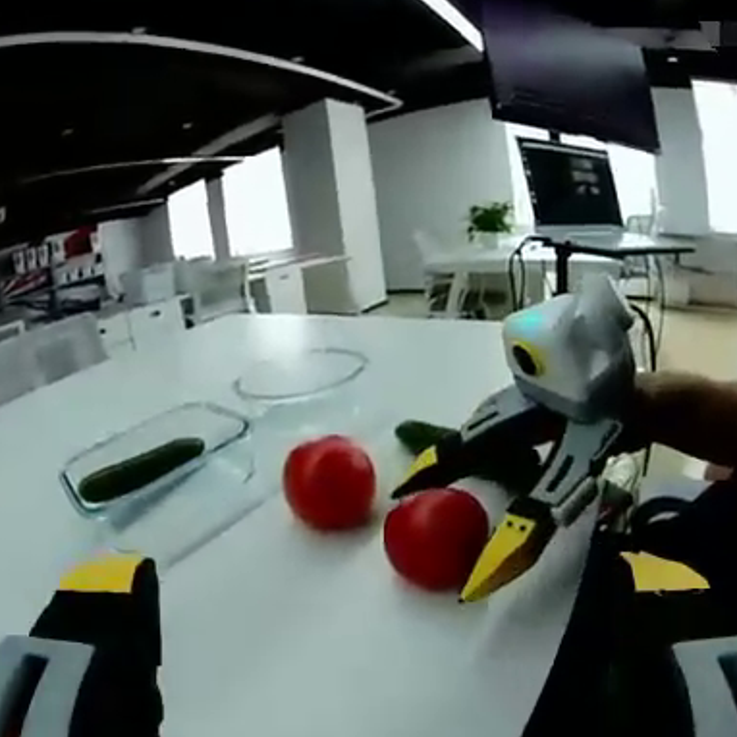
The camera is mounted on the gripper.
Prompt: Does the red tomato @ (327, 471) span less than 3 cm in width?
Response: no

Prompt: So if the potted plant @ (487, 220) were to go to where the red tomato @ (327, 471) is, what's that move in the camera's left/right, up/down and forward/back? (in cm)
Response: left 78 cm, down 109 cm, back 241 cm

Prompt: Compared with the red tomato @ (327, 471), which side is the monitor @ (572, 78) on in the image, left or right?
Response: right

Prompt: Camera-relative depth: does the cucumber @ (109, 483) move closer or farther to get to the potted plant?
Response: farther

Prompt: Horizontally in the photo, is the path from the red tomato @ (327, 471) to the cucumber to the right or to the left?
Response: left

